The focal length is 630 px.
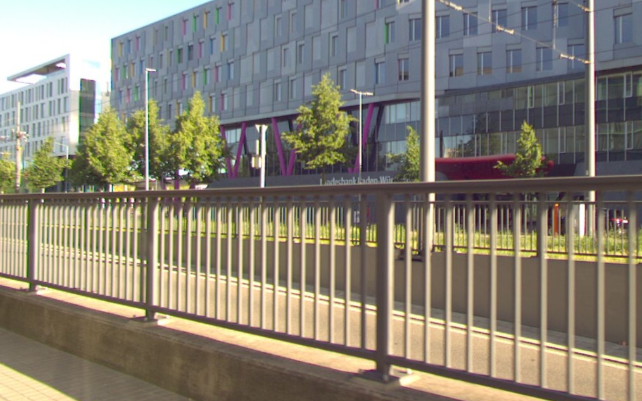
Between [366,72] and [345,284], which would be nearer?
[345,284]

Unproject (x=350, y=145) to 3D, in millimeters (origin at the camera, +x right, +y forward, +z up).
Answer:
(2643, 54825, 4634)

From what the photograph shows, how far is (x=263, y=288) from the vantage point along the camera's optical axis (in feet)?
49.2

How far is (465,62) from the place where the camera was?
57370 mm

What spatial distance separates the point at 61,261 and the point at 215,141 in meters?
62.5

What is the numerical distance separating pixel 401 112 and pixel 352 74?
692cm

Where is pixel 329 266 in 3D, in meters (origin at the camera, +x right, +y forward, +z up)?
(0.23, 14.86, -1.50)

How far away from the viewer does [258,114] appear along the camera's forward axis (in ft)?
252

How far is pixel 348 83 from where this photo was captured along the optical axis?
6526 centimetres

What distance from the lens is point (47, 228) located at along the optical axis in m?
6.53

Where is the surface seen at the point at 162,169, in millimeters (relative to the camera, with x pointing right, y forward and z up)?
(-16005, 66584, 3153)

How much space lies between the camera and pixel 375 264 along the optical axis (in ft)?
45.3

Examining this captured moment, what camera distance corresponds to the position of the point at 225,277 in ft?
55.6

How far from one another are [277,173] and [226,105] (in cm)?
1168

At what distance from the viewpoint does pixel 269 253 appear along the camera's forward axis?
54.1 feet

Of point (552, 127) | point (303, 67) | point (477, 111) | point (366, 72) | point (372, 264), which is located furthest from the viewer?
point (303, 67)

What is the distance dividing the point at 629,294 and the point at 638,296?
0.15 metres

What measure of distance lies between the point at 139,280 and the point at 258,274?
3.02 m

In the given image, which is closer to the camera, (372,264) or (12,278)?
(12,278)

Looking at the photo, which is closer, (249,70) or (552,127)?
(552,127)

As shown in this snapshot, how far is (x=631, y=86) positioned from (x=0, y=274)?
1834 inches

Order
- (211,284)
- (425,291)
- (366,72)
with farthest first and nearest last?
(366,72), (211,284), (425,291)

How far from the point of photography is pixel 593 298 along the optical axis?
1020 centimetres
